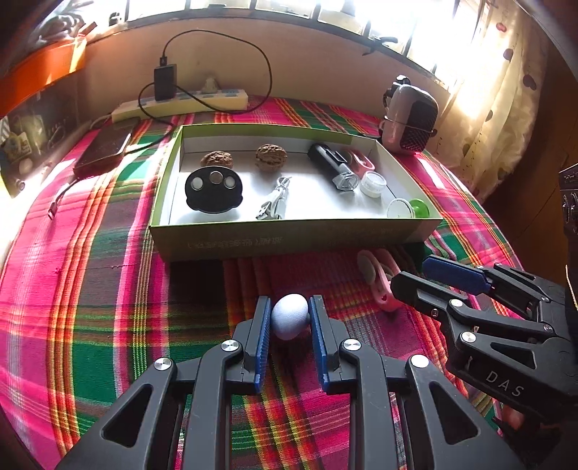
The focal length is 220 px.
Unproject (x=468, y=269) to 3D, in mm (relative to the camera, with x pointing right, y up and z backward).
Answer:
(127, -17, -119)

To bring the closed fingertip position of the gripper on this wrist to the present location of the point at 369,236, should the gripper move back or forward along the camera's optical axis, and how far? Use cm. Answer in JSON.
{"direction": "forward", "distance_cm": 3.3}

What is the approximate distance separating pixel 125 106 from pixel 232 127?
0.901 ft

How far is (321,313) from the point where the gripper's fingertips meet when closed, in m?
0.034

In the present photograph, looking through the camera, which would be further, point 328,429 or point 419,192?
point 419,192

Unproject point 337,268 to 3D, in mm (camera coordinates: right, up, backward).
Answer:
(35, -16, -160)

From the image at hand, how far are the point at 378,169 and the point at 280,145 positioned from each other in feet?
0.422

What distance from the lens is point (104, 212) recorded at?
0.485 ft

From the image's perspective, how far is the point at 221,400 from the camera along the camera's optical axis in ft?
0.172

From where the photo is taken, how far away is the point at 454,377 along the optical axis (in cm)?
11.4

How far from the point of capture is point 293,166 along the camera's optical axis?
0.230 m

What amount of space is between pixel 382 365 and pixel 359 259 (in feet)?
0.340

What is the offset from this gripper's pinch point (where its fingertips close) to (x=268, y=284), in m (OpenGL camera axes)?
(-0.013, 0.010, -0.010)

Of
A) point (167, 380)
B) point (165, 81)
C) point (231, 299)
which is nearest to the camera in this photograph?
point (167, 380)

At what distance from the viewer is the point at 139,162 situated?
0.646ft

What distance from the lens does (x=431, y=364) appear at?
0.061 metres

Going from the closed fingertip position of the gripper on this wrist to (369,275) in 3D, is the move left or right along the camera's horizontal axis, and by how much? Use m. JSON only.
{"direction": "right", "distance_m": 0.059}

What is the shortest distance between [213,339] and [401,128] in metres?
0.383

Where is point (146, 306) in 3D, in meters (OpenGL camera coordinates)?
(-0.088, -0.038, -0.113)

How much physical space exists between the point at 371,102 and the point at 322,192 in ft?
1.578

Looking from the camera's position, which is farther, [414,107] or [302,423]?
[414,107]

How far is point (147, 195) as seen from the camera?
6.67 inches

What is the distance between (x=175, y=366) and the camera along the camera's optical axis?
0.215 ft

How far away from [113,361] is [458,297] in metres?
0.196

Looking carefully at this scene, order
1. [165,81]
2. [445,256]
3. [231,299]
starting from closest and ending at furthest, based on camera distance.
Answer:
1. [231,299]
2. [445,256]
3. [165,81]

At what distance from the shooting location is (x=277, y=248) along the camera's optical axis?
0.149 meters

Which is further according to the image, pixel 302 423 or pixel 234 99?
pixel 234 99
